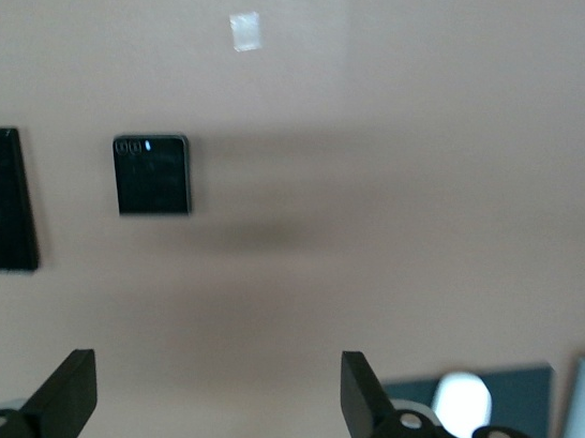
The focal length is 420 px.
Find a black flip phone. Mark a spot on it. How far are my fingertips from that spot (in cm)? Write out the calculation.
Where the fingertips would meet: at (219, 360), depth ≈ 16.4 cm
Black flip phone: at (152, 174), depth ≈ 41.6 cm
Forward = object depth − fingertip depth = 41.6 − 16.4 = 25.2 cm
Right of the fingertips ≈ -8.2 cm
Down from the fingertips ≈ -9.2 cm
Straight-line distance = √(forward² + right² + down²) = √(25.2² + (-8.2)² + (-9.2)²) = 28.1 cm
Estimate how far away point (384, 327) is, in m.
0.47
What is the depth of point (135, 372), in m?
0.50
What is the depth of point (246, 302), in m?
0.47
